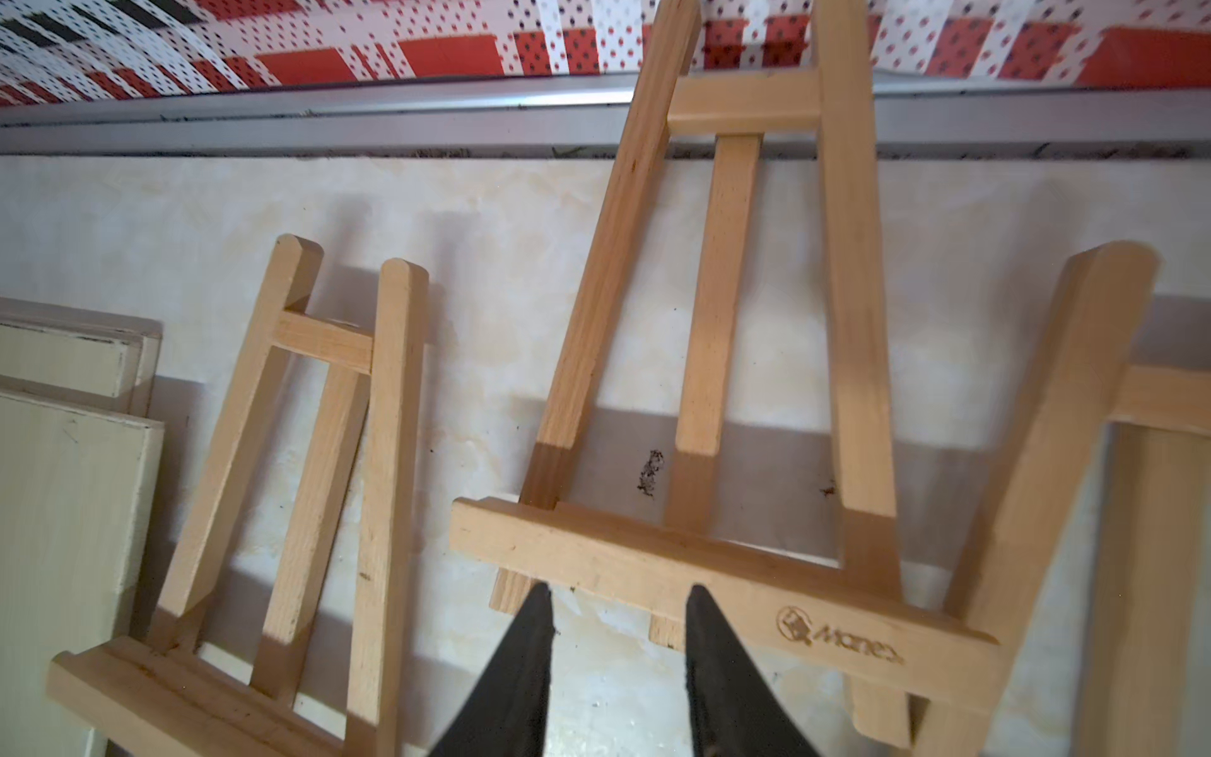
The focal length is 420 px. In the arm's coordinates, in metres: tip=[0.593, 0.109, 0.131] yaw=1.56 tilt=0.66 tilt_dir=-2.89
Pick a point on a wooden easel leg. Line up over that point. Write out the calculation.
Wooden easel leg: pixel (1104, 293)
Going straight down, the gripper lands at: (645, 550)
Offset right in the image: about 0.159 m
Offset up in the image: about 0.085 m
Image right, in the arm's axes = (cos(yaw), sin(yaw)) = (cos(1.56), sin(1.56)) = (0.011, 1.000)
Image up, in the arm's axes = (-sin(yaw), cos(yaw)) = (-1.000, 0.011)
Move = offset right * image right + offset up * image up = 0.159 * (0.011, 1.000) + 0.085 * (-1.000, 0.011) = (-0.083, 0.160) m
Goal = tip + move = (0.593, 0.109) + (-0.083, 0.160) = (0.510, 0.269) m
Length of the move = sqrt((-0.083)^2 + 0.160^2) = 0.180 m
Lined up before moving (within 0.02 m)? 0.180 >= 0.02, so no
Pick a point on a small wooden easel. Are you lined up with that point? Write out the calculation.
Small wooden easel: pixel (157, 700)
Going straight down, the gripper lands at: (645, 550)
Offset right in the image: about -0.238 m
Offset up in the image: about -0.079 m
Image right, in the arm's axes = (cos(yaw), sin(yaw)) = (cos(1.56), sin(1.56)) = (0.011, 1.000)
Image up, in the arm's axes = (-sin(yaw), cos(yaw)) = (-1.000, 0.011)
Move = offset right * image right + offset up * image up = -0.238 * (0.011, 1.000) + (-0.079) * (-1.000, 0.011) = (0.076, -0.239) m
Goal = tip + move = (0.593, 0.109) + (0.076, -0.239) = (0.669, -0.130) m
Length of the move = sqrt(0.076^2 + (-0.239)^2) = 0.251 m
Lined up (within 0.02 m)? 0.251 >= 0.02, so no
